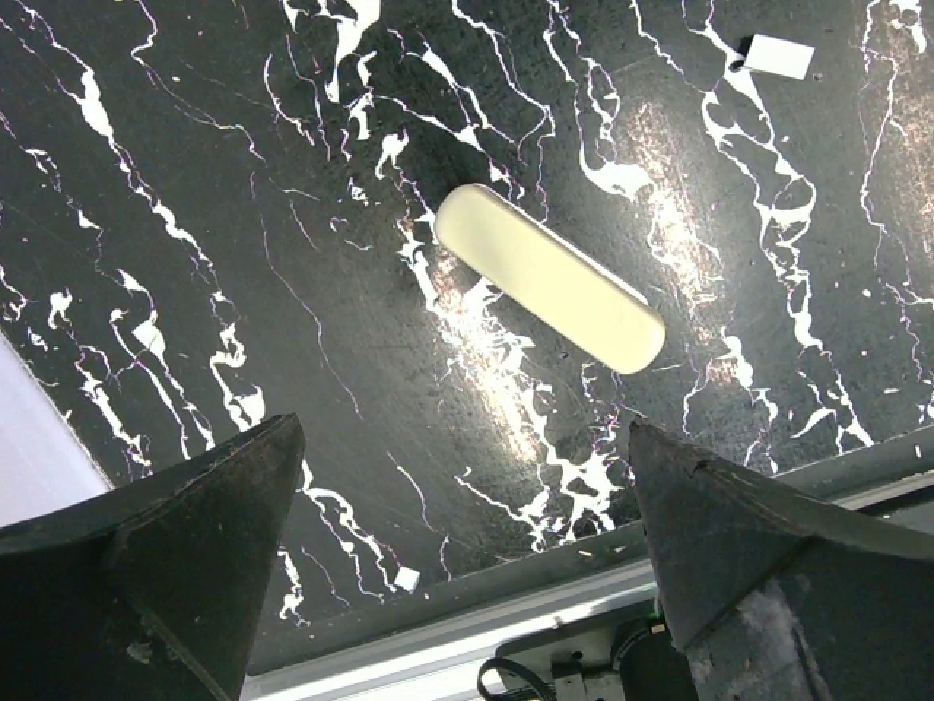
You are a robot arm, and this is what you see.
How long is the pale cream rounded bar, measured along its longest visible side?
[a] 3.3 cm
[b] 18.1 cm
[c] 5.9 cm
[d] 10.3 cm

d

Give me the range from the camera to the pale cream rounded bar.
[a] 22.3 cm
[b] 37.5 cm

a

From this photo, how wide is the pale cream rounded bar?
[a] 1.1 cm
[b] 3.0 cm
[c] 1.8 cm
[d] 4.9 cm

b

